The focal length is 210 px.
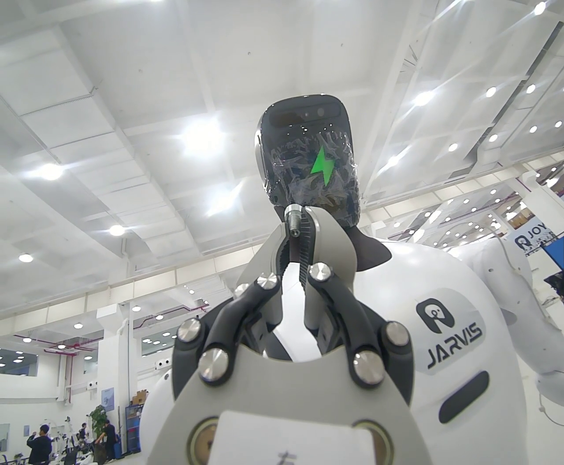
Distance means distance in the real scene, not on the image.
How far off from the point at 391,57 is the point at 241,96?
2.08 metres

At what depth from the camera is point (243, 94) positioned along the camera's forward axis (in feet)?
8.86

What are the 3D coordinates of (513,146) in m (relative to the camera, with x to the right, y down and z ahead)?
(5.109, -1.699, 4.554)

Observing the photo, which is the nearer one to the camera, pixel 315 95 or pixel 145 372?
pixel 315 95

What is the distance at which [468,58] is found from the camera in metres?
3.04

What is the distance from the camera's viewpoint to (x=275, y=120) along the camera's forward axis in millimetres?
301

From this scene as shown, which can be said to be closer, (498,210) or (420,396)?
(420,396)

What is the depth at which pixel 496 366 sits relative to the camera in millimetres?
186

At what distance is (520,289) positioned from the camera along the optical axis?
31.1cm

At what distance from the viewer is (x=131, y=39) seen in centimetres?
200.4

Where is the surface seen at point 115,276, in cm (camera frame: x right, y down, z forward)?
(-353.3, 112.9, 408.8)

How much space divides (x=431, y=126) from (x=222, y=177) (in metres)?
3.89

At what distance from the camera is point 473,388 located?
178mm

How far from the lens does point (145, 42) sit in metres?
2.06

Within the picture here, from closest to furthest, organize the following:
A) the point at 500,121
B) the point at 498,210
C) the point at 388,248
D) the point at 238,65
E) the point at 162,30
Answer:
the point at 388,248 → the point at 162,30 → the point at 238,65 → the point at 500,121 → the point at 498,210

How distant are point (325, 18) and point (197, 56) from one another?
1.52m

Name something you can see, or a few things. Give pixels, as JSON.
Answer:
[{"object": "small threaded bolt", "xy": [291, 219]}]

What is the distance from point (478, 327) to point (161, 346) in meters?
7.10
